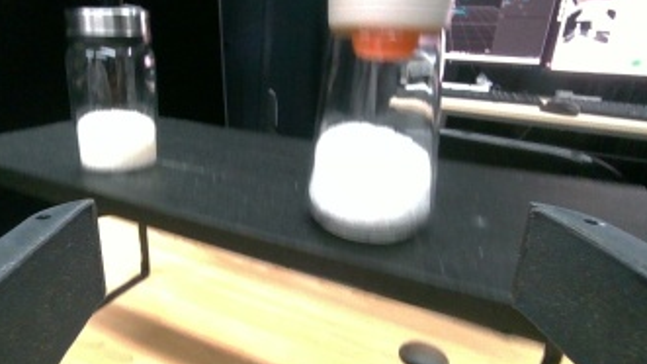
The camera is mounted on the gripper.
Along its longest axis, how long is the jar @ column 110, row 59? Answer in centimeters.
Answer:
roughly 10.5 cm
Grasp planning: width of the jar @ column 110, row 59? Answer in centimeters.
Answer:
roughly 5.6 cm
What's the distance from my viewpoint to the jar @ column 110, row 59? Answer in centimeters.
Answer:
roughly 27.4 cm
